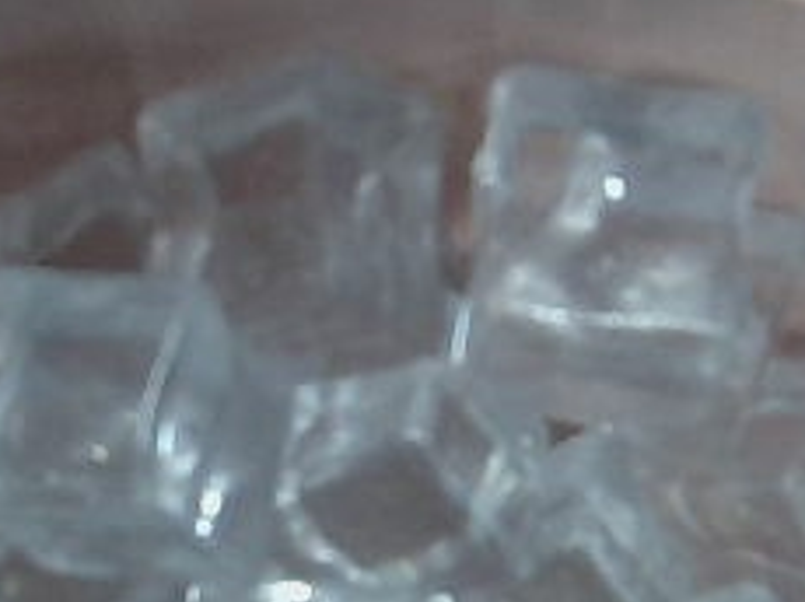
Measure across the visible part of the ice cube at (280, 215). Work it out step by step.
Real span: about 2.4 cm
Opposite edges: (159, 215), (439, 215)
Span in pixels = 439 - 159 = 280 px
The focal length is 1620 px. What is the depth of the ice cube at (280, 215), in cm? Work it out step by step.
Distance = focal length * real span / span in pixels = 1620 * 2.4 / 280 = 13.9 cm
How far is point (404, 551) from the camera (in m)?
0.15
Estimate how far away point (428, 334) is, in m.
0.14
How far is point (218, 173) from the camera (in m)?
0.14
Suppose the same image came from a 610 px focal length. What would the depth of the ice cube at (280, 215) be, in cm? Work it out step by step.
Distance = focal length * real span / span in pixels = 610 * 2.4 / 280 = 5.2 cm
